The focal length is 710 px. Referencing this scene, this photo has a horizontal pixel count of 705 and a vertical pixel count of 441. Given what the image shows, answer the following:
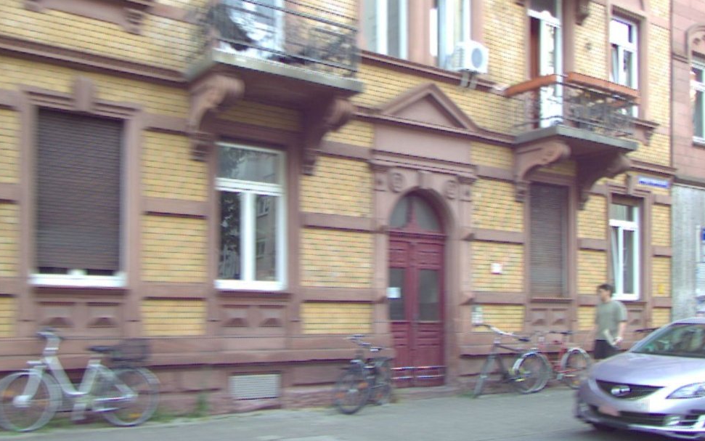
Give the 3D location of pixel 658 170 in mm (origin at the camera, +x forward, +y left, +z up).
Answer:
(16692, -6570, 992)

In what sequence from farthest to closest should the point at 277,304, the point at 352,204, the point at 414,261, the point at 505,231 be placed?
the point at 505,231 → the point at 414,261 → the point at 352,204 → the point at 277,304

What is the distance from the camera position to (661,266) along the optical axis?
16541 mm

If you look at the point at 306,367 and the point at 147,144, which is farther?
the point at 306,367

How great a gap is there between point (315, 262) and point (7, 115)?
4725 millimetres

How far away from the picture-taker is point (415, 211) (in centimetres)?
1341

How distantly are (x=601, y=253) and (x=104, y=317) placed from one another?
10382 mm

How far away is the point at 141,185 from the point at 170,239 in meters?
0.78

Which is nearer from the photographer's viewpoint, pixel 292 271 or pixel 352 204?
pixel 292 271

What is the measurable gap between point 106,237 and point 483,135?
23.4ft

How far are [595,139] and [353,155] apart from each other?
5.08 m

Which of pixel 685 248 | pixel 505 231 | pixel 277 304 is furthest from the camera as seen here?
pixel 685 248

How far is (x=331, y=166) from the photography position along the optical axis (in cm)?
1110

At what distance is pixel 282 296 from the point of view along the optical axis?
1036 centimetres

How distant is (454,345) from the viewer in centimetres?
1235

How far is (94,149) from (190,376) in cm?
311

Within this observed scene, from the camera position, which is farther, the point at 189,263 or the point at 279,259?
the point at 279,259

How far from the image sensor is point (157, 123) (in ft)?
30.5

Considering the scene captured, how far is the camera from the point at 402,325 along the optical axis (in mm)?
12179

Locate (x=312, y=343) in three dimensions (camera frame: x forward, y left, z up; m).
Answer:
(10.52, 0.60, -1.75)

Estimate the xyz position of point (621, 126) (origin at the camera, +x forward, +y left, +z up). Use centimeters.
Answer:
(1415, -490, 162)

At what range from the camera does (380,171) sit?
11.7m

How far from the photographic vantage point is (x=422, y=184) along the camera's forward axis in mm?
12281
